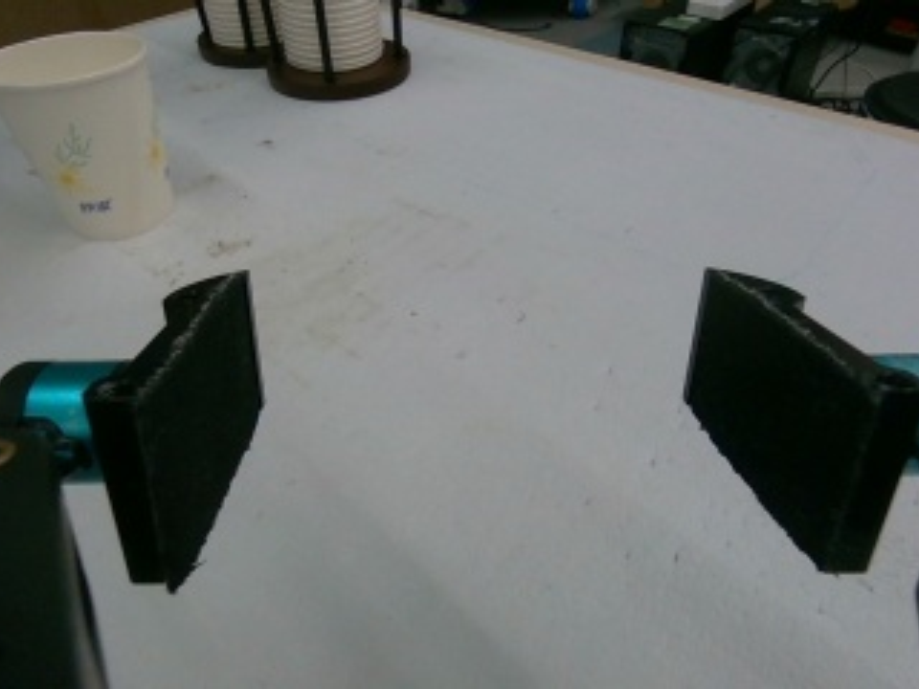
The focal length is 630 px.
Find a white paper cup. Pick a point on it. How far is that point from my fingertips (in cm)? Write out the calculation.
Where the fingertips would meet: at (473, 380), depth ≈ 11.2 cm
White paper cup: at (64, 81), depth ≈ 25.5 cm
Ahead = object depth − fingertip depth = 25.5 − 11.2 = 14.3 cm
Right of the fingertips ≈ -15.7 cm
Down from the fingertips ≈ -11.4 cm
Distance = √(ahead² + right² + down²) = √(14.3² + (-15.7)² + (-11.4)²) = 24.1 cm
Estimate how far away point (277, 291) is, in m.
0.275
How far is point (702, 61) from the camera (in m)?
1.483
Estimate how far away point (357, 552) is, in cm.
18.2
